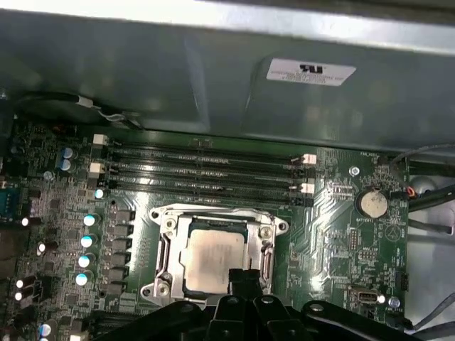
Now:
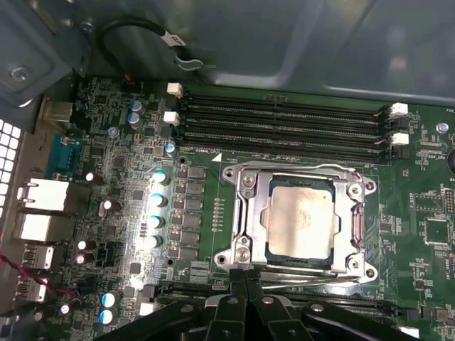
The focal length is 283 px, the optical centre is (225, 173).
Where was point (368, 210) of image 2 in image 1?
[280, 248]
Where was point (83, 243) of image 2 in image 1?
[20, 282]
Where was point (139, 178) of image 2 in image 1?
[74, 219]
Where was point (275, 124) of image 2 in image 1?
[199, 169]
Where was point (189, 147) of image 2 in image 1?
[119, 190]
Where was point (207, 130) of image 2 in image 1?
[136, 174]
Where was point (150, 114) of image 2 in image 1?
[83, 157]
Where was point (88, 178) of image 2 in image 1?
[24, 223]
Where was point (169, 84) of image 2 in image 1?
[95, 136]
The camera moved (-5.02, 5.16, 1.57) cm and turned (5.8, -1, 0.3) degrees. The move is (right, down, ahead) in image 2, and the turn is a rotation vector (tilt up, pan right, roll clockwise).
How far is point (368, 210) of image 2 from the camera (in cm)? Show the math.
In image 1: (280, 248)
Lens distortion: small
With the camera's turn undone = (280, 248) rotated by (-5.8, 1, -0.3) degrees = (288, 280)
Parallax in x = 288 - 368 = -80 px
Pixels from centre = 288 - 225 = 63 px
Depth = (focal length · move right - pixels from centre · move ahead) / parallax = (283 · (-5.02) - 63 · 1.57) / (-80) = (-1420.66 - 98.91) / (-80) = -1519.57 / (-80) = 19.0 cm
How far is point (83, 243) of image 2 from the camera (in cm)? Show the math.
In image 1: (20, 282)
Lens distortion: small
With the camera's turn undone = (20, 282) rotated by (-5.8, 1, -0.3) degrees = (19, 316)
Parallax in y = 316 - 243 = 73 px
Pixels from centre = 316 - 173 = 143 px
Depth = (focal length · move down - pixels from centre · move ahead) / parallax = (283 · 5.16 - 143 · 1.57) / 73 = (1460.28 - 224.51) / 73 = 1235.77 / 73 = 16.9 cm
